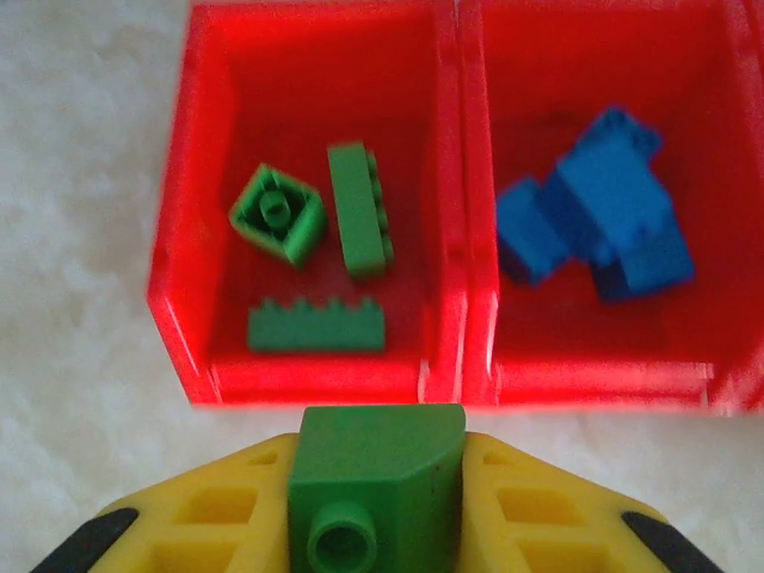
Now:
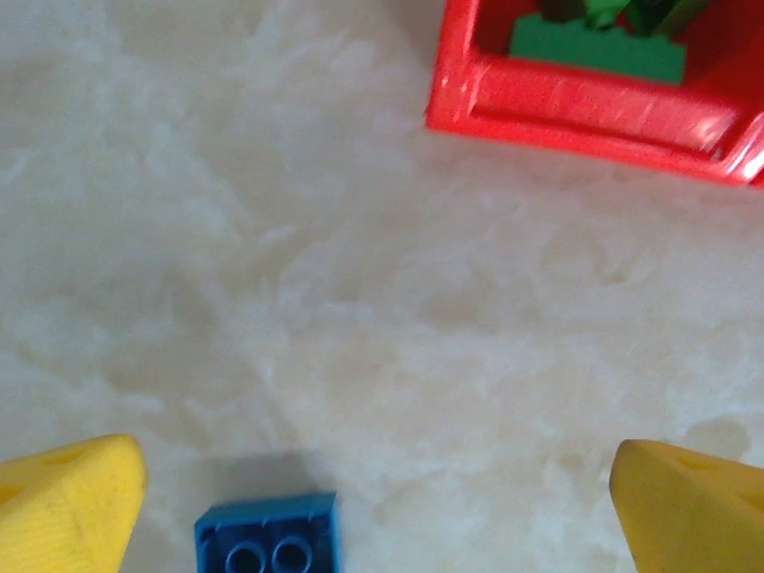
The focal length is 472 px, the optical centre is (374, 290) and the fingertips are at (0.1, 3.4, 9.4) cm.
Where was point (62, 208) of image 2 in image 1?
out of view
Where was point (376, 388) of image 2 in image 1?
out of view
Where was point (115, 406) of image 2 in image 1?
out of view
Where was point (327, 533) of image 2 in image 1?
out of view
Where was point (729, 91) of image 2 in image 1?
[418, 348]
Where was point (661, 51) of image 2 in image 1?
[367, 317]
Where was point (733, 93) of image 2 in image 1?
[420, 351]
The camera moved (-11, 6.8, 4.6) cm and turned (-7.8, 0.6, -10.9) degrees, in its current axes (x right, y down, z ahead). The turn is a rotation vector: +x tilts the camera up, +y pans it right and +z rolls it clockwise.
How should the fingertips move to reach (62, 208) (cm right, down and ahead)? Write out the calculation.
In image 1: out of view, so can't triangulate
Depth: about 19.8 cm
Right of the camera: about -13.3 cm
Down from the camera: about -3.5 cm
From the fingertips = (right, down, depth) - fingertips = (-13.3, -3.5, 19.8) - (0.1, 3.4, 9.4) = (-13.4, -6.9, 10.4) cm
Would the fingertips close on that exact spot? no
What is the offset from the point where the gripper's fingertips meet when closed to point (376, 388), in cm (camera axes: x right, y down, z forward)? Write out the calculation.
In image 1: out of view, so can't triangulate
Depth: about 18.7 cm
Right of the camera = (x - centre x) * depth / focal length = (376 - 374) * 18.7 / 472 = 0.1 cm
Down from the camera = (y - centre y) * depth / focal length = (388 - 290) * 18.7 / 472 = 3.9 cm
From the fingertips = (right, down, depth) - fingertips = (0.1, 3.9, 18.7) - (0.1, 3.4, 9.4) = (0.0, 0.5, 9.3) cm
Would the fingertips close on that exact spot? no
